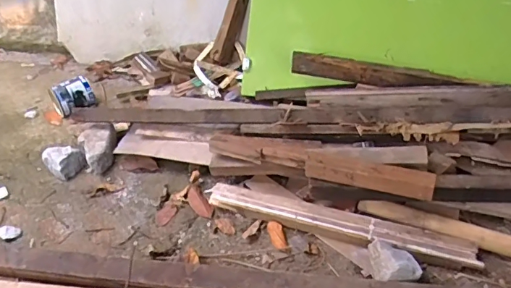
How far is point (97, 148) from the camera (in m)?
1.392
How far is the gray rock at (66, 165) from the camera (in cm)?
139.9
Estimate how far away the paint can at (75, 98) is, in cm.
166.2
